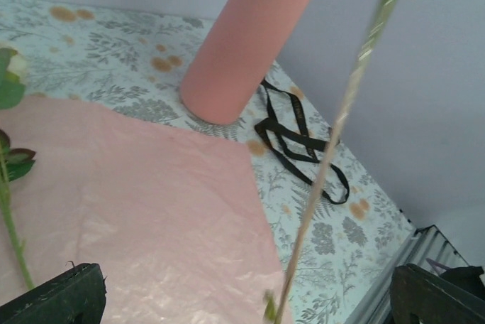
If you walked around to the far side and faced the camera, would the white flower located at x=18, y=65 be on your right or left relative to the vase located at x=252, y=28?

Right

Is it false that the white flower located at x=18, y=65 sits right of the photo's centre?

Yes

